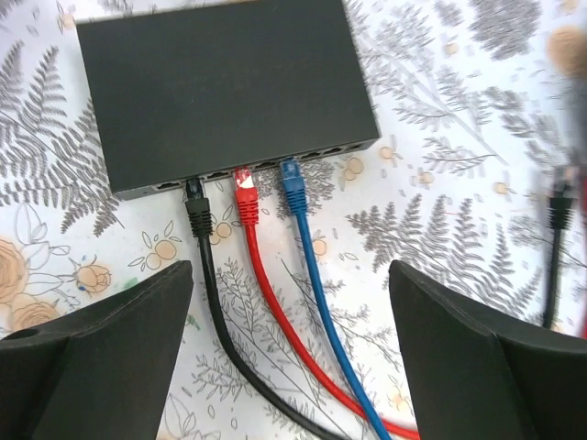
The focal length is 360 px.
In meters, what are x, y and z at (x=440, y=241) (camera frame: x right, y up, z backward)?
(0.100, -0.012, -0.244)

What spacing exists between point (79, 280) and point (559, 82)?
0.36 meters

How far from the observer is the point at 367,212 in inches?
9.40

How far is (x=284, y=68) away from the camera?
8.41 inches

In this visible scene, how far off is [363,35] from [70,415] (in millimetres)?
266

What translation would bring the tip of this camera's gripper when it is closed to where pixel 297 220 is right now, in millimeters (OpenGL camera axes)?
(4, 21, -70)

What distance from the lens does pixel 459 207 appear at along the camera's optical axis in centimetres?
24.9

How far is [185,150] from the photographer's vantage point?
201 millimetres

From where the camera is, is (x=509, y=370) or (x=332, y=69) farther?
(x=332, y=69)

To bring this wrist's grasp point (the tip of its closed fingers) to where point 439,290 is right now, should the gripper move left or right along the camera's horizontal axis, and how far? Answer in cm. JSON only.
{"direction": "right", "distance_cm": 4.5}

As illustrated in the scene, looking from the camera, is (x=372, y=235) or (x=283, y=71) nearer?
(x=283, y=71)

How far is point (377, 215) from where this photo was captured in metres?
0.24

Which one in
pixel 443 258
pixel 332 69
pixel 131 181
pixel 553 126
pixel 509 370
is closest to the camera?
pixel 509 370

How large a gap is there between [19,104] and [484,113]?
0.31m

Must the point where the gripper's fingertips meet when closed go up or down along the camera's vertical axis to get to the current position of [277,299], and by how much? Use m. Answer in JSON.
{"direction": "down", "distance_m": 0.028}

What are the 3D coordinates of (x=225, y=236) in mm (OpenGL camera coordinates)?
(-43, -8, -224)

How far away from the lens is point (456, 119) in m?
0.26

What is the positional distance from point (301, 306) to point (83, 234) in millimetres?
138

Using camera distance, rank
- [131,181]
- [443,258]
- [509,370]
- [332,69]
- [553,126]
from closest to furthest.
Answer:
1. [509,370]
2. [131,181]
3. [332,69]
4. [443,258]
5. [553,126]

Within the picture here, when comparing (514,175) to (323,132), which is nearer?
(323,132)

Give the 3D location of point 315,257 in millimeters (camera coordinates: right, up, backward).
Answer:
(14, -21, -231)

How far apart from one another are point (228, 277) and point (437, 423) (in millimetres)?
148

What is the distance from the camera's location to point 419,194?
24.5 centimetres

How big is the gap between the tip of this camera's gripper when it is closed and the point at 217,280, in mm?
86

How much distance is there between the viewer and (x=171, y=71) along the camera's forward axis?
0.668ft

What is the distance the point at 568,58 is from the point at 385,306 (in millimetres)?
240

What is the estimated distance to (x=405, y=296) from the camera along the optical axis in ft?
0.42
